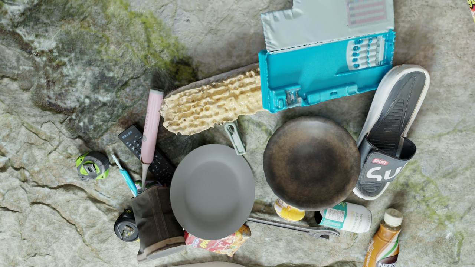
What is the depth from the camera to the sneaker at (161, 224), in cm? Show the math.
Opposite edges: (144, 190), (164, 256)
Actual span parallel to the image plane ≈ 13.8 cm
Span in the image = √((164 − 144)² + (256 − 190)²) = 69 px
Focal length ≈ 340 px
Distance = focal length × actual span ÷ span in the image = 340 × 13.8 ÷ 69 = 68.0 cm
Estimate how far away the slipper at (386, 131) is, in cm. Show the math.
Opposite edges: (402, 64), (374, 199)
Actual span parallel to the image plane ≈ 23.7 cm
Span in the image = √((402 − 374)² + (199 − 64)²) = 138 px
Distance = focal length × actual span ÷ span in the image = 340 × 23.7 ÷ 138 = 58.4 cm
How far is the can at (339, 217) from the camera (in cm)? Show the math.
Opposite edges: (314, 211), (371, 224)
Actual span parallel to the image plane ≈ 11.4 cm
Span in the image = √((371 − 314)² + (224 − 211)²) = 58 px
Distance = focal length × actual span ÷ span in the image = 340 × 11.4 ÷ 58 = 66.8 cm
